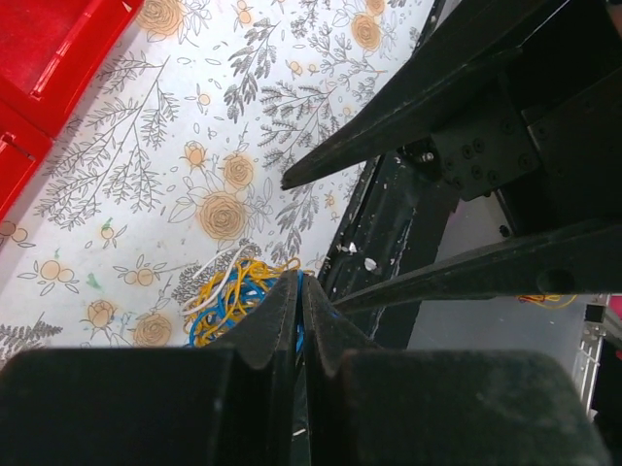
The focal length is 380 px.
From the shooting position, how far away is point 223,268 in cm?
31.8

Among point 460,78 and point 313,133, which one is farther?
point 313,133

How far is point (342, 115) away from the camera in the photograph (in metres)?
0.388

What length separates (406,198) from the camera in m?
0.432

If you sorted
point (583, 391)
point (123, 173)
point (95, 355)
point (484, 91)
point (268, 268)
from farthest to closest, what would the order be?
1. point (583, 391)
2. point (268, 268)
3. point (123, 173)
4. point (484, 91)
5. point (95, 355)

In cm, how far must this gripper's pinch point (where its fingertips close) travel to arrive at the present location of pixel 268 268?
19.1

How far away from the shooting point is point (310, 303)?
10.8 cm

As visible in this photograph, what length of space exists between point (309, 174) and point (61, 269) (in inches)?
7.97

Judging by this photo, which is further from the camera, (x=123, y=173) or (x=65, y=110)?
(x=123, y=173)

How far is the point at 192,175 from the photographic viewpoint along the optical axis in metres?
0.308

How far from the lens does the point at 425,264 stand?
1.447 feet

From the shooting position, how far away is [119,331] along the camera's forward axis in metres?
0.276

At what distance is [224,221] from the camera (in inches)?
12.60

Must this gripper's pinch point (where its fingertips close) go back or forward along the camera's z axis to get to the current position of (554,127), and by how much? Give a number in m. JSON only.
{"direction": "back", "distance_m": 0.023}

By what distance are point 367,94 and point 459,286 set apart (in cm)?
32.5

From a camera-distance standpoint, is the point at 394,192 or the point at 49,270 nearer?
the point at 49,270

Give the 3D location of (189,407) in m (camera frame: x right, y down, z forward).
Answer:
(-0.009, 0.014, 0.031)

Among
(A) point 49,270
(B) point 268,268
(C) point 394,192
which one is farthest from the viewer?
(C) point 394,192

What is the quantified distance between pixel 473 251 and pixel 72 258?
25.5cm

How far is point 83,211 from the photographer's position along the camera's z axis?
0.267 metres

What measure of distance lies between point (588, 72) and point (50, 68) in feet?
0.873

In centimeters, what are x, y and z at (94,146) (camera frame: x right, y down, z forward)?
(-15.0, -6.5, 27.2)

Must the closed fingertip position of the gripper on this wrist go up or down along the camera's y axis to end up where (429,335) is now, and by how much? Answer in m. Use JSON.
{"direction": "down", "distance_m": 0.097}

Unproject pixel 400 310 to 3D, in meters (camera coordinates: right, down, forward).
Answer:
(0.107, 0.081, 0.419)

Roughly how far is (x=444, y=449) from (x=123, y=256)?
0.947 ft

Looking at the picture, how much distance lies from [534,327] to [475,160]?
0.506 m

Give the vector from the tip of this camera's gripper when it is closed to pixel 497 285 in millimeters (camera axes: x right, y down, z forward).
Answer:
(65, -2, -26)
